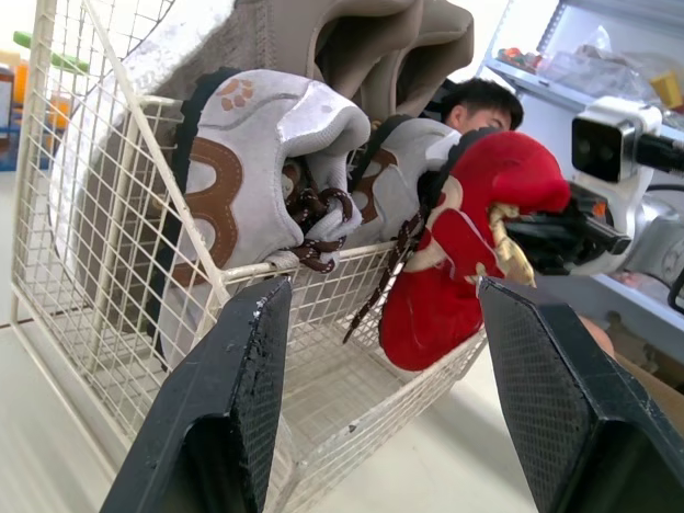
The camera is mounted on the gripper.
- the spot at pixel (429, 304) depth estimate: 0.266 meters
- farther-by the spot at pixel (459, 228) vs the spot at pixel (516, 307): 0.160 meters
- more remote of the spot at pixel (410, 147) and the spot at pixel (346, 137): the spot at pixel (410, 147)
